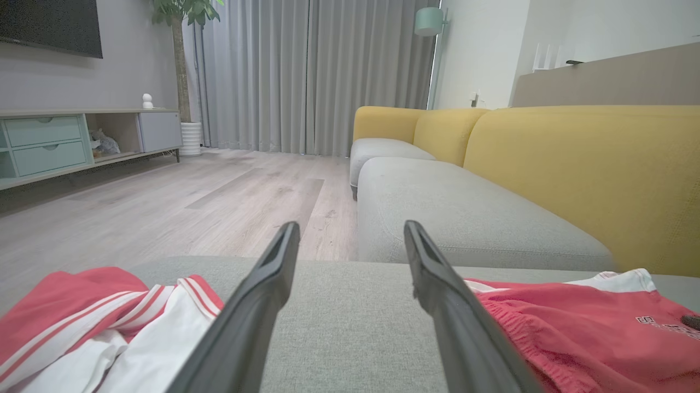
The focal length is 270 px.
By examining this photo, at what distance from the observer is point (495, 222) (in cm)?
64.6

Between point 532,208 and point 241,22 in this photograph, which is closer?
point 532,208

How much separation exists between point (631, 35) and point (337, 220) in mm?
1691

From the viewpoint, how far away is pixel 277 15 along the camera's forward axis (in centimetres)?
316.6

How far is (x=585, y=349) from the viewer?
200 millimetres

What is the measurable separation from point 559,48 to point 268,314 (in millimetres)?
2218

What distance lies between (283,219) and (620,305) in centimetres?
137.9

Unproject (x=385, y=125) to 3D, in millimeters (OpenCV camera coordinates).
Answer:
(370, -856, 2744)

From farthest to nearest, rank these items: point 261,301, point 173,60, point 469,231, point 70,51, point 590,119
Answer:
point 173,60
point 70,51
point 590,119
point 469,231
point 261,301

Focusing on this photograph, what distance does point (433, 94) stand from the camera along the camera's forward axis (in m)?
3.246

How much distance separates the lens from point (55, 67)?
1682mm

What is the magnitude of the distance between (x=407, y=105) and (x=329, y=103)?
3.384ft

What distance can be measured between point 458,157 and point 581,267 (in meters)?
1.177

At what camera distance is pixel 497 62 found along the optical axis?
1846 millimetres

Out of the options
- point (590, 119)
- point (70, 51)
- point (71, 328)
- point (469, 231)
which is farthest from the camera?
point (70, 51)

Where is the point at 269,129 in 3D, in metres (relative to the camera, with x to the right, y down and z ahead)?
(-1.073, -1.062, 3.565)

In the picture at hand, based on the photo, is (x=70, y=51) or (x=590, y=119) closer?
(x=590, y=119)

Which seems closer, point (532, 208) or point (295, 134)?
point (532, 208)

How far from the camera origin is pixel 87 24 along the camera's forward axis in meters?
1.778

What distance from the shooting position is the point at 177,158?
103.62 inches

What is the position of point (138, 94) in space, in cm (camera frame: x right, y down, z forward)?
(-199.3, -107.8, 245.2)

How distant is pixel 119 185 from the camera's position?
71.73 inches

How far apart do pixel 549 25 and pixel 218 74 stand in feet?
11.299
